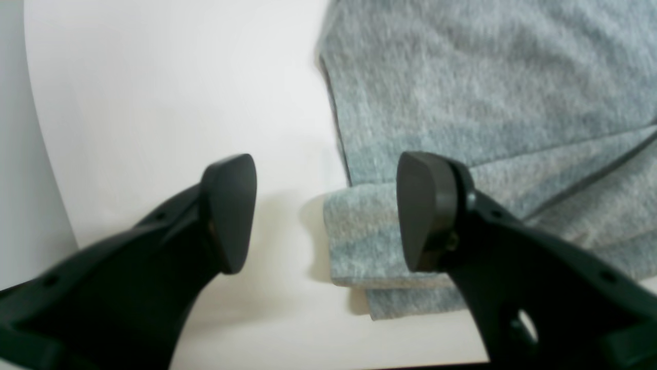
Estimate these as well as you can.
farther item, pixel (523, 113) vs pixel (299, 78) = pixel (299, 78)
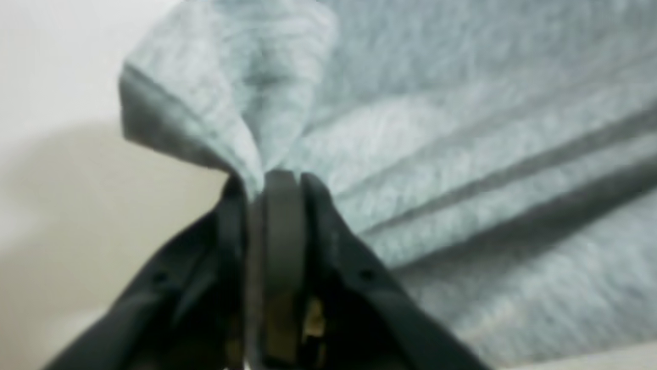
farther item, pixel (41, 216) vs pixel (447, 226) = pixel (41, 216)
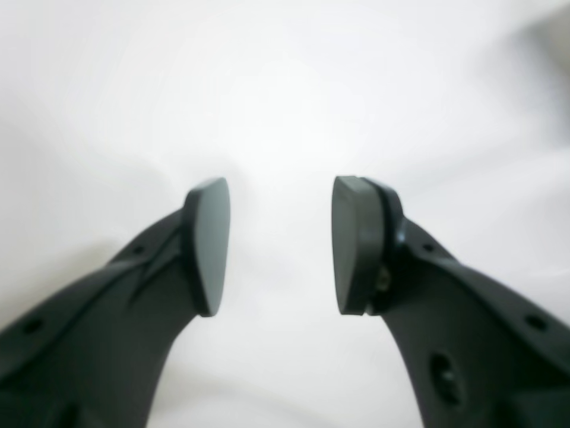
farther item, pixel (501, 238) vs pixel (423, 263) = pixel (501, 238)
